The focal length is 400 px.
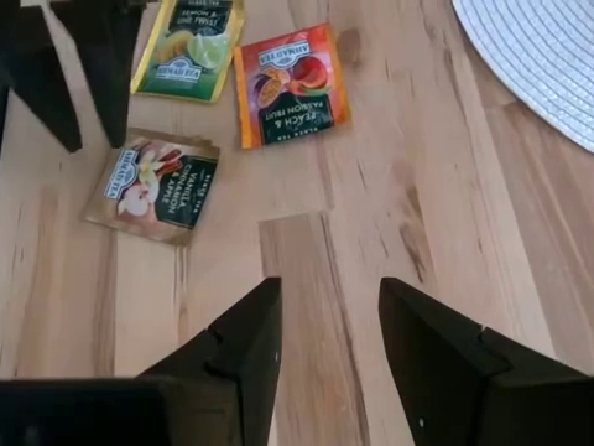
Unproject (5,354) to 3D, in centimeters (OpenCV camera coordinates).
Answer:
(-17.2, 7.8, 23.3)

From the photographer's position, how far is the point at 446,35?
0.234 meters

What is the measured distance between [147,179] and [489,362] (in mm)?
225

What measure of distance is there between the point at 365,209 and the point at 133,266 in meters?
0.138

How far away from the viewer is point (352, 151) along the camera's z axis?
0.739 feet

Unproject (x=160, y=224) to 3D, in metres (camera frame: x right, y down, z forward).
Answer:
(-0.080, 0.001, 0.235)

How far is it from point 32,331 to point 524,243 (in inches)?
10.83

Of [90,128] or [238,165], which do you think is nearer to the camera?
[238,165]

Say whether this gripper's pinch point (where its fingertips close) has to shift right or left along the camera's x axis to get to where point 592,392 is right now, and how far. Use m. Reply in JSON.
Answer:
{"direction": "right", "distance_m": 0.018}

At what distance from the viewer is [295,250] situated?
21.5 cm

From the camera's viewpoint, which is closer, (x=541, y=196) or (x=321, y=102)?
(x=541, y=196)

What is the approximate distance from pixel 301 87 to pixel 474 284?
146 mm

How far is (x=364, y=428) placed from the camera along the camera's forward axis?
18.4cm

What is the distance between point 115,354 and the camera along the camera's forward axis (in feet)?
0.719

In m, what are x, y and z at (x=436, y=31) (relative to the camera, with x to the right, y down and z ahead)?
(0.083, -0.114, 0.236)

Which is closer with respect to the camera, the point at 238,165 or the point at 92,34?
the point at 92,34

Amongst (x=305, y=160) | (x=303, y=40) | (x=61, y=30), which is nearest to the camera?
(x=305, y=160)

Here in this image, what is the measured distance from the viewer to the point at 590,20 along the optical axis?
0.709 ft

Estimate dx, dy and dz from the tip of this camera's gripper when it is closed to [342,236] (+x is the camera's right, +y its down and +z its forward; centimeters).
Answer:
(1.3, -1.2, 10.3)

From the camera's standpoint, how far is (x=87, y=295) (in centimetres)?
23.4

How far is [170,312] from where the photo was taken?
220mm

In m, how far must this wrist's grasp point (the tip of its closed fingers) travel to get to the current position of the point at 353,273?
0.098

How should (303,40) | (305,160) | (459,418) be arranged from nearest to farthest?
(459,418), (305,160), (303,40)

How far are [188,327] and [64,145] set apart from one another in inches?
4.65

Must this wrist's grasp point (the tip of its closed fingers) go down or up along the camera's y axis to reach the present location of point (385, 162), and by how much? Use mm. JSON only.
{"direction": "up", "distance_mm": 52}

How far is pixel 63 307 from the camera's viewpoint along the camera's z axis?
0.770 feet

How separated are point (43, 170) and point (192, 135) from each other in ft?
0.354
